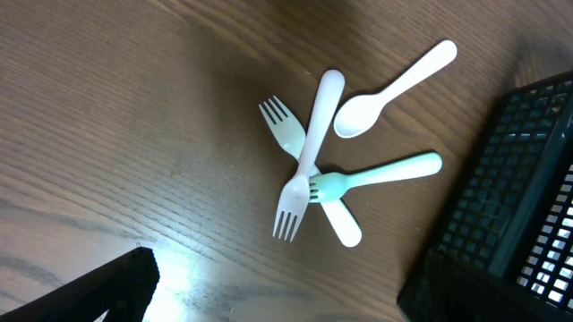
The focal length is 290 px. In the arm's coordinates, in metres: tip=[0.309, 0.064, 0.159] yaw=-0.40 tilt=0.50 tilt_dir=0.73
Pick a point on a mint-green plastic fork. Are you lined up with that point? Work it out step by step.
Mint-green plastic fork: at (331, 184)
Going straight down, the gripper lands at: (243, 196)
Gap right in the image ≈ 0.078 m
Gap up in the image ≈ 0.011 m
Image right, in the arm's axes = (cos(yaw), sin(yaw)) = (cos(-0.40), sin(-0.40)) = (0.921, -0.389)
Image up, in the arm's axes = (-sin(yaw), cos(yaw)) = (0.389, 0.921)
Move = gap right * image right + gap up * image up = 0.078 * (0.921, -0.389) + 0.011 * (0.389, 0.921) = (0.076, -0.020) m
Goal = tip + move = (0.309, 0.064) + (0.076, -0.020) = (0.385, 0.044) m
Distance to move = sqrt(0.076^2 + (-0.020)^2) = 0.079 m
Lined up (within 0.02 m)? 0.079 >= 0.02, so no
